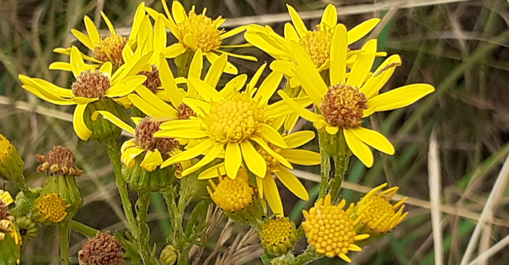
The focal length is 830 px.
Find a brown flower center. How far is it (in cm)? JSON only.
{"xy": [343, 106], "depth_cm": 11.6}
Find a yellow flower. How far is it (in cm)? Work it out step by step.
Pixel: (230, 125)
Endpoints: (156, 136), (307, 101)
Span in pixels = sqrt((307 - 156)^2 + (136 - 101)^2) = 155 px
Real span: about 2.2 cm
Depth = focal length * real span / span in pixels = 830 * 2.2 / 155 = 11.8 cm
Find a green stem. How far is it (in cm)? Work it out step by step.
Pixel: (122, 185)
Endpoints: (110, 140), (135, 236)
Span in pixels = sqrt((135 - 110)^2 + (236 - 140)^2) = 99 px
Real span: about 1.5 cm
Depth = focal length * real span / span in pixels = 830 * 1.5 / 99 = 12.6 cm
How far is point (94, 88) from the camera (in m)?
0.13
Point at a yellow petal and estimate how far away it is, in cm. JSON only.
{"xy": [399, 97], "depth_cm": 11.9}
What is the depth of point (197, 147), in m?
0.12
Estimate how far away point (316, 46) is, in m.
0.13
